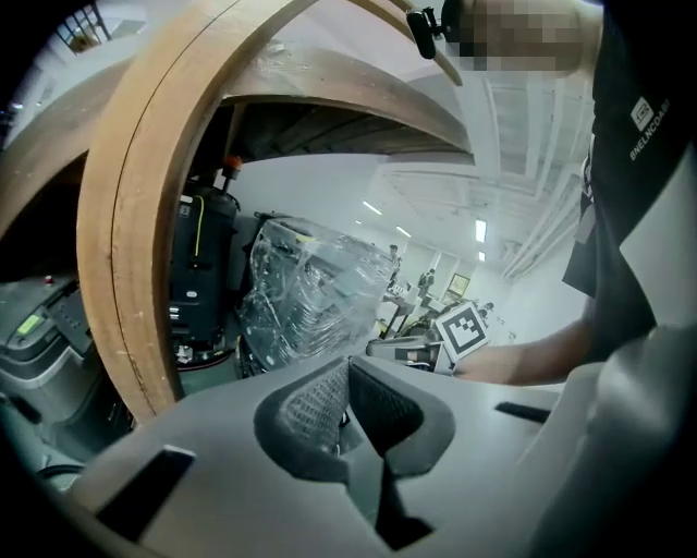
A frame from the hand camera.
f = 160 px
- depth of the surface at (386, 331) (cm): 215
- the surface at (241, 299) distance to camera (cm): 155
- depth reading for the surface at (214, 281) (cm): 77
- the surface at (234, 247) camera depth (cm): 139
- depth to the surface at (223, 367) (cm): 90
- far object the surface at (249, 292) vs the surface at (331, 138): surface at (331, 138)
